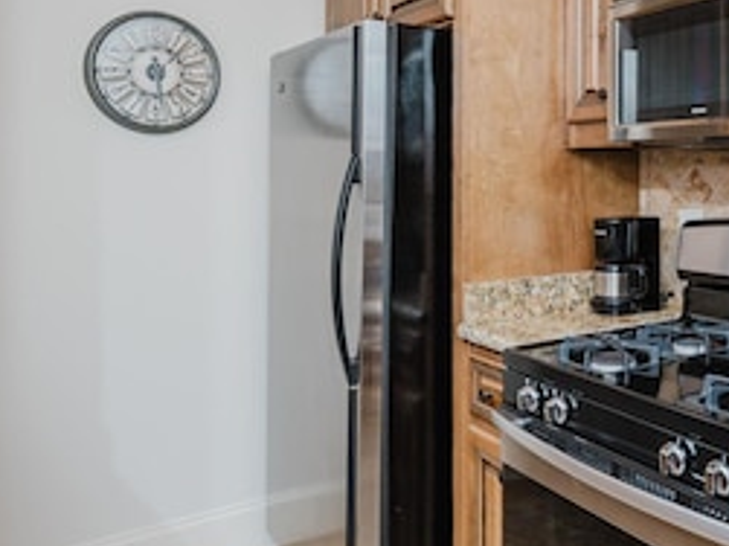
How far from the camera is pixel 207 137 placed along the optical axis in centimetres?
306

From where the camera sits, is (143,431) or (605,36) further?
(143,431)

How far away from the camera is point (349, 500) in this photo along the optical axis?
95.2 inches

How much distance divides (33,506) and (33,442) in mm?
203

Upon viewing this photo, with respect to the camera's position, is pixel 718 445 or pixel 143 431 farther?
pixel 143 431

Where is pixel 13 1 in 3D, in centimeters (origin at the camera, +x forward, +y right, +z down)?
(281, -105, -86)

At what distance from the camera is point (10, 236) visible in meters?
2.88

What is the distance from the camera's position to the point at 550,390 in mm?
1770

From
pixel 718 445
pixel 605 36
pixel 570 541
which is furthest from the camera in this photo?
pixel 605 36

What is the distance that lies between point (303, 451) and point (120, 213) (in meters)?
1.01

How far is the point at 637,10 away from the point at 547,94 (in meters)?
0.42

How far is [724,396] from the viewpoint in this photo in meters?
1.44

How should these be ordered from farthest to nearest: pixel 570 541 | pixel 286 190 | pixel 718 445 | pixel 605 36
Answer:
pixel 286 190, pixel 605 36, pixel 570 541, pixel 718 445

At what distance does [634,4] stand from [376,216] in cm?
88

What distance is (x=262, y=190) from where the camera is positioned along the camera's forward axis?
3.16 metres

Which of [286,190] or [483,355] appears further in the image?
[286,190]

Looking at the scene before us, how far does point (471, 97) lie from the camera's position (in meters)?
2.22

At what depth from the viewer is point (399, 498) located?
7.68 feet

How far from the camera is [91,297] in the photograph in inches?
118

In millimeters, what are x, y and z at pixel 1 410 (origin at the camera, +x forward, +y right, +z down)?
(2912, -1078, 415)

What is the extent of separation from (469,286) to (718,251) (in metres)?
0.70

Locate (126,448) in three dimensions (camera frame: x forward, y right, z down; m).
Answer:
(3.06, -0.75, 0.58)

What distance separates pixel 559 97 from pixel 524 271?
0.52 metres
